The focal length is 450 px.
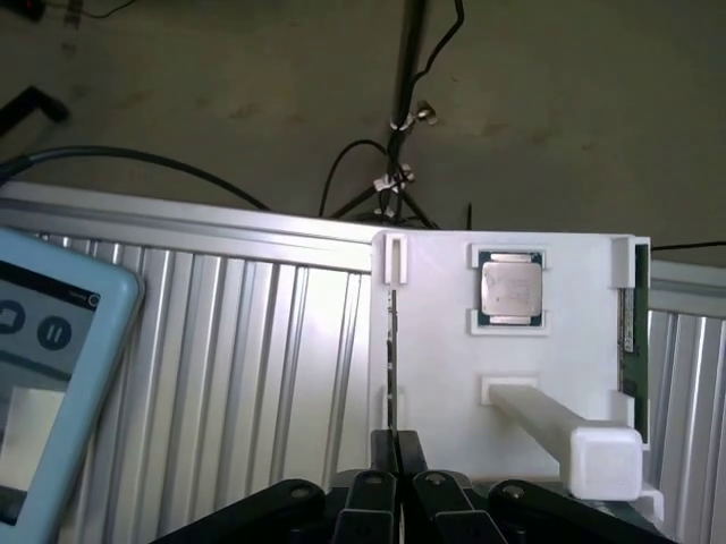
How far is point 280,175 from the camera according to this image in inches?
47.76

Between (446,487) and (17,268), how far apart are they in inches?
12.96

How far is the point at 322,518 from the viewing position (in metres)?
0.101

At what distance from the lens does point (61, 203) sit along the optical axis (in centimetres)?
34.1

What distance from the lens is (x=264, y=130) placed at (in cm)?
122.4

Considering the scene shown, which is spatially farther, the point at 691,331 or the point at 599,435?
the point at 691,331

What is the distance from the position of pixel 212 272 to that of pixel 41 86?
1.306 metres

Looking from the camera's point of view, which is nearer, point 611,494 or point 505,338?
point 611,494

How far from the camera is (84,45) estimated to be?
1245mm

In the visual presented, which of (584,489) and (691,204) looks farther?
(691,204)

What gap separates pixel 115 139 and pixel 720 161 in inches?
65.60

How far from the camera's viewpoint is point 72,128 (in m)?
1.227

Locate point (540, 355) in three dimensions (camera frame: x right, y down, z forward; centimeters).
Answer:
(12.9, 5.7, 32.3)

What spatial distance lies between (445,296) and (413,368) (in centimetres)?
5.8

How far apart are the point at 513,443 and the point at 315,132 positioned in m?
1.067

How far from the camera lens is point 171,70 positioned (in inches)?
48.72

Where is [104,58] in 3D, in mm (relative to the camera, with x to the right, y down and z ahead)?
(-723, -616, 1241)

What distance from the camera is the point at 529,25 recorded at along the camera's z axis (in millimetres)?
1242

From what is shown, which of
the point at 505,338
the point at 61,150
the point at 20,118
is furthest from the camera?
the point at 20,118

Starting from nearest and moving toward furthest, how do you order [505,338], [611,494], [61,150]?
1. [611,494]
2. [505,338]
3. [61,150]

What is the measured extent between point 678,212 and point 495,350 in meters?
1.181

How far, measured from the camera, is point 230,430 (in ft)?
1.089

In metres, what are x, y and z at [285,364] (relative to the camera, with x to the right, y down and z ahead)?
(-0.058, 0.065, 0.334)
